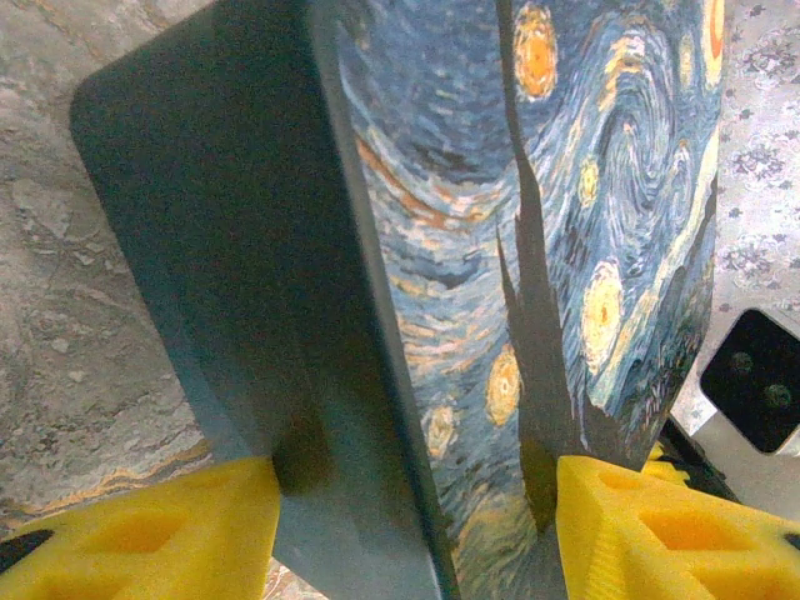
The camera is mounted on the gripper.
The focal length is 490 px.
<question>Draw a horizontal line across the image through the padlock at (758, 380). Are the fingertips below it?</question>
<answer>Yes.</answer>
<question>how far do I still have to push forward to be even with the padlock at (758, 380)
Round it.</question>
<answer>8 cm or so.</answer>
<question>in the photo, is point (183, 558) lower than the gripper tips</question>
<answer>Yes.</answer>
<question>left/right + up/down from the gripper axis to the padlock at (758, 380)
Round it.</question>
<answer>Move 13 cm to the right and 3 cm down.</answer>
